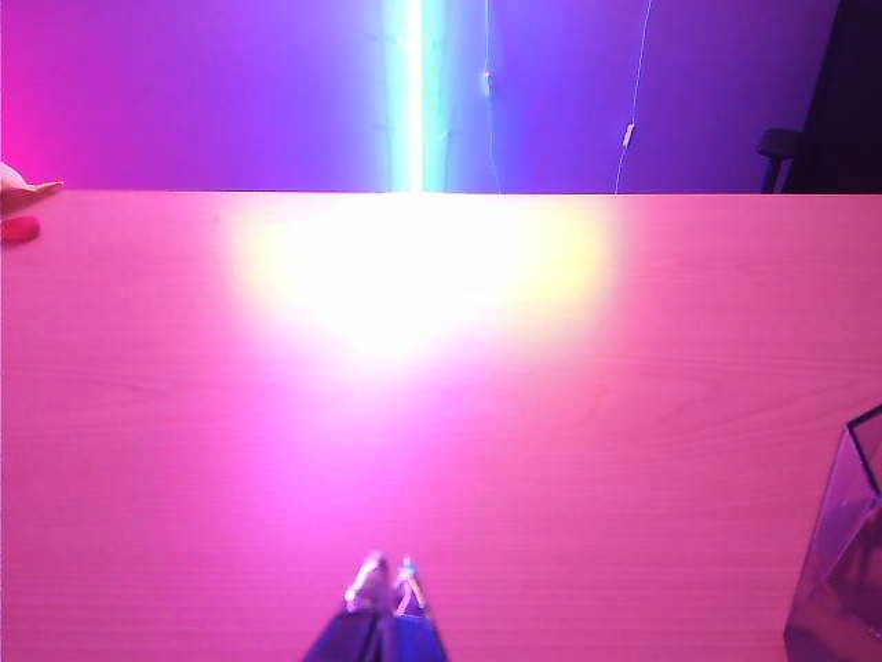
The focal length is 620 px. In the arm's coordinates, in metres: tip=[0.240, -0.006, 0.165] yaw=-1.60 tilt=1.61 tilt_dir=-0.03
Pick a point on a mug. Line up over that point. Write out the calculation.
Mug: at (844, 566)
Spot straight below the gripper: below the image
Error right in the image ≈ 0.128 m
Error up in the image ≈ 0.072 m
Image right, in the arm's axes = (cos(yaw), sin(yaw)) = (cos(-1.60), sin(-1.60)) = (-0.029, -1.000)
Image up, in the arm's axes = (-sin(yaw), cos(yaw)) = (1.000, -0.029)
Move = error right * image right + error up * image up = 0.128 * (-0.029, -1.000) + 0.072 * (1.000, -0.029) = (0.068, -0.130) m
New position = tip + move = (0.240, -0.006) + (0.068, -0.130) = (0.308, -0.136) m
Length of the move = sqrt(0.068^2 + (-0.130)^2) = 0.147 m
Lined up to begin with (within 0.02 m)? 0.147 >= 0.02, so no
